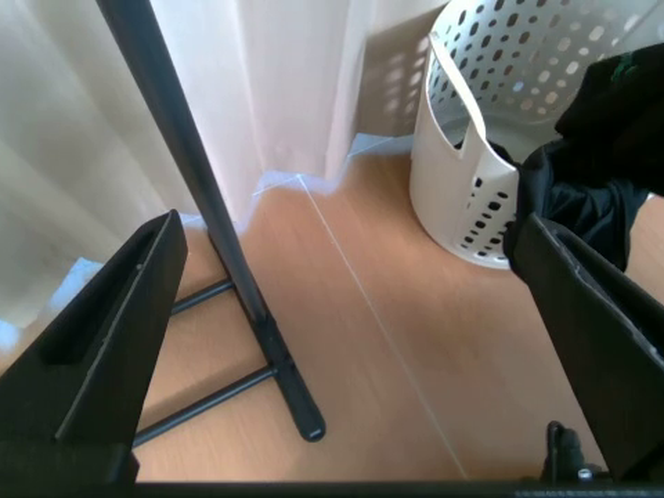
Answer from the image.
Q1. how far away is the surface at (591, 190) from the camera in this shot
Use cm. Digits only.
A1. 50.1

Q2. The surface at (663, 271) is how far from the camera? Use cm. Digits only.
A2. 83.2

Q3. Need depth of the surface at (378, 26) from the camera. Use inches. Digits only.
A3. 25.7

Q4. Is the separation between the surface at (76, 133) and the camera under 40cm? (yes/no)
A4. no

